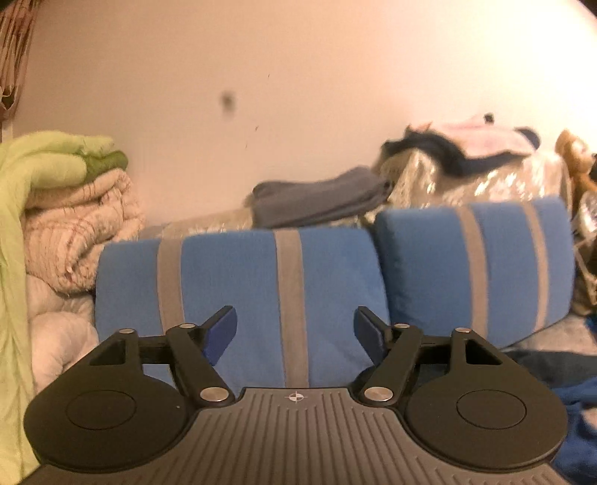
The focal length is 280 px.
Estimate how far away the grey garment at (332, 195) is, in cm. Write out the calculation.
Actual span ≈ 31.4 cm
Opposite edges: (253, 209), (390, 186)
Apparent span = √((390 − 253)² + (209 − 186)²) = 139 px
Distance from the camera = focal length × actual span ÷ apparent span = 280 × 31.4 ÷ 139 = 63.3 cm
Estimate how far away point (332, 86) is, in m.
0.684
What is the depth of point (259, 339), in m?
0.435
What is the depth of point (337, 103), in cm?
69.8
